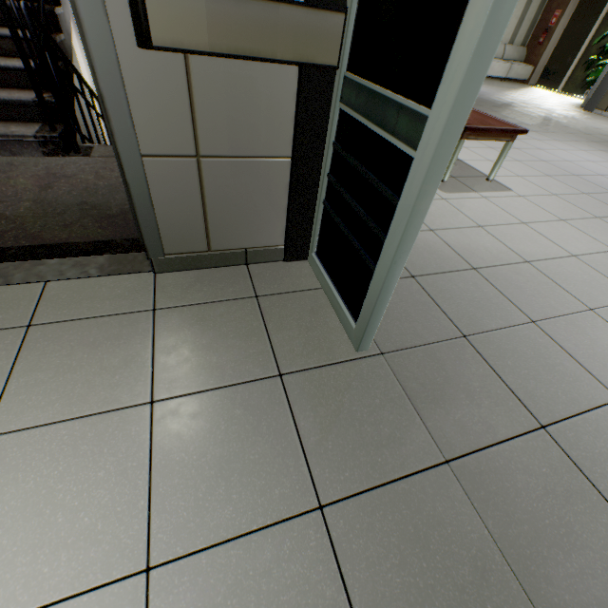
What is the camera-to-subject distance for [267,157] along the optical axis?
144 cm

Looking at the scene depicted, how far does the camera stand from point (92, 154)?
8.80 feet

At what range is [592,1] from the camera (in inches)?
413

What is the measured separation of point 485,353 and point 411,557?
99 centimetres

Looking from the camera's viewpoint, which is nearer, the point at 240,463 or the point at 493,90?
the point at 240,463

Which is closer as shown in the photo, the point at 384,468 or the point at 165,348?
the point at 384,468

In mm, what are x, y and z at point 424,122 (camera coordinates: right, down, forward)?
(342, -517, 865)

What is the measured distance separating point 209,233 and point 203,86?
0.65 metres

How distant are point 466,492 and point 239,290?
131 cm

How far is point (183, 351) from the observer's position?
4.34ft

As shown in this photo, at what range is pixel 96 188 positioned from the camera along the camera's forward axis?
2256 millimetres

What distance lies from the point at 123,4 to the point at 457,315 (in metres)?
1.91

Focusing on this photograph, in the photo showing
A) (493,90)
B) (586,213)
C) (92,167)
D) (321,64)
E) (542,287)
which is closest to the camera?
(321,64)

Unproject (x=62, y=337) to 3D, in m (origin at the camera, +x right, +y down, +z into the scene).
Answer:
(-1.04, 0.14, 1.30)

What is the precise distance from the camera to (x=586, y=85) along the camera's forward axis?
10.9m

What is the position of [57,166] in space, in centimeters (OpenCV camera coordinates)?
(-198, -110, 244)

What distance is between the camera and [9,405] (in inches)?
42.5

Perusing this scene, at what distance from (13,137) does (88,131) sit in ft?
2.65

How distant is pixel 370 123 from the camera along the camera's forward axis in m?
1.11

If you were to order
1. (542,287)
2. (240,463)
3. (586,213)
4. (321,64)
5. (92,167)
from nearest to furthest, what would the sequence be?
(240,463) → (321,64) → (542,287) → (92,167) → (586,213)

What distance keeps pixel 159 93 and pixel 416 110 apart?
3.12ft

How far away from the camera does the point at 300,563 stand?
0.86 meters

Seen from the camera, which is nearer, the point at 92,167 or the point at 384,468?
the point at 384,468
